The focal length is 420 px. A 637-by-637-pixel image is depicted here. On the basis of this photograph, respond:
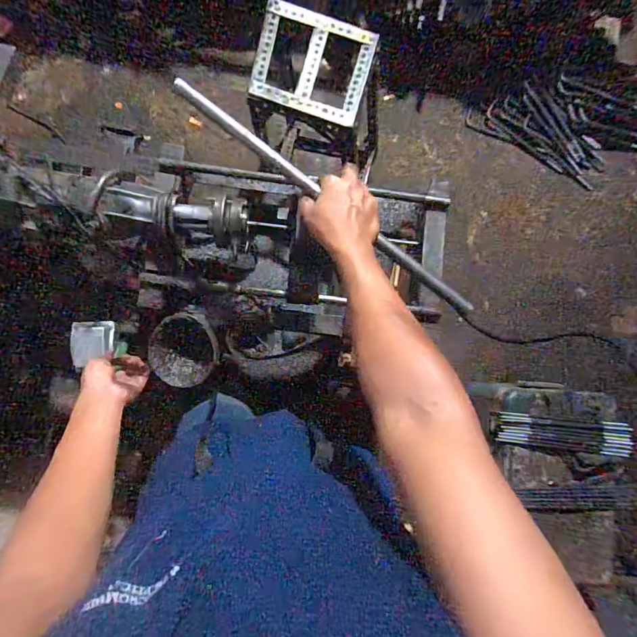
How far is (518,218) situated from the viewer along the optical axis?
160.7cm

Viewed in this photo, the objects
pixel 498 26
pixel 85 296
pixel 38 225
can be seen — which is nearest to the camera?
pixel 38 225

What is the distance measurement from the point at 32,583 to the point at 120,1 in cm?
173.2

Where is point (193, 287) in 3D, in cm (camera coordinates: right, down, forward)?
(-22.6, -5.5, 74.8)

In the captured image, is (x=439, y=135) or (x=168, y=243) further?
(x=439, y=135)

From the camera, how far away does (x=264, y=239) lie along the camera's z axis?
744mm

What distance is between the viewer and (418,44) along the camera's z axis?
1.42 m

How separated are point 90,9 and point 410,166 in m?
1.24

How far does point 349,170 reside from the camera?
1.762 feet

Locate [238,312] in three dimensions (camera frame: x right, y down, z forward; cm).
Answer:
(-14.8, -1.1, 76.9)

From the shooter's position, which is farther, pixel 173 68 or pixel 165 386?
pixel 173 68

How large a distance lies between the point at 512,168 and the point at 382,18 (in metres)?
0.73

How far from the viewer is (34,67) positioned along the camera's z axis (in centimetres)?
144.3

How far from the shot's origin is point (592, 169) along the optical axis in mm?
1559

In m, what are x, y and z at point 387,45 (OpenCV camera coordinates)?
(0.238, -0.938, 1.426)

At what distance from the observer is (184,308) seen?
753mm

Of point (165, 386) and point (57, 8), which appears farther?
point (57, 8)

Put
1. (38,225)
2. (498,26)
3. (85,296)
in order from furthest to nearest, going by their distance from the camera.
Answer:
(498,26)
(85,296)
(38,225)

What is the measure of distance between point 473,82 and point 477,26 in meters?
0.17

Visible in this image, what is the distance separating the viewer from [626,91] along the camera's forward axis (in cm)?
149.9

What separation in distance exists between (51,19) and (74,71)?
16.0cm

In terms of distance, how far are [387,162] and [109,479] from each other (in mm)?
1512

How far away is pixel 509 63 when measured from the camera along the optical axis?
144.5 centimetres
